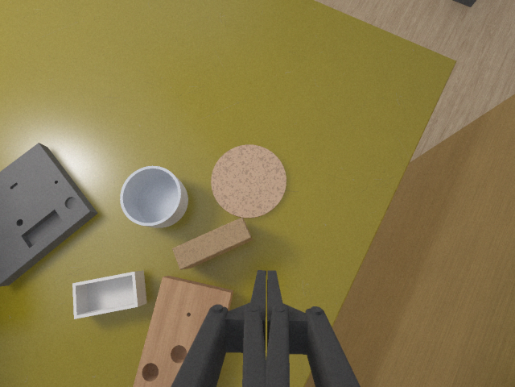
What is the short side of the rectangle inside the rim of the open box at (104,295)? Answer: 33 mm
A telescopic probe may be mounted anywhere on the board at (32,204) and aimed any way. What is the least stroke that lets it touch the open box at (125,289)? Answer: 61 mm
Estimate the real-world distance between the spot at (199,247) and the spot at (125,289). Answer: 120 mm
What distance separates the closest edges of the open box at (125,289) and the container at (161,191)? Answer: 53 mm
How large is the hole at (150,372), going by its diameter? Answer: 18 mm
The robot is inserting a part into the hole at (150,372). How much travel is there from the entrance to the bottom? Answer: 15 mm
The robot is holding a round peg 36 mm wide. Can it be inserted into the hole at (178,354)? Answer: no
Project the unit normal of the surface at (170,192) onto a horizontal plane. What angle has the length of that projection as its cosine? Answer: 90 degrees
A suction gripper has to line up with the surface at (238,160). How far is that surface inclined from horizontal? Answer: 0 degrees
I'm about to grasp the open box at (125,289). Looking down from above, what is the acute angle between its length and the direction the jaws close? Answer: 11 degrees
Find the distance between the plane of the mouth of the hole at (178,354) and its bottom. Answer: 12 mm
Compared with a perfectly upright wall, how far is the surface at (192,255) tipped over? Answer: 90 degrees
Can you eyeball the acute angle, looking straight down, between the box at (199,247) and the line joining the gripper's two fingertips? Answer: 25 degrees
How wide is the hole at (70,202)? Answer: 15 mm
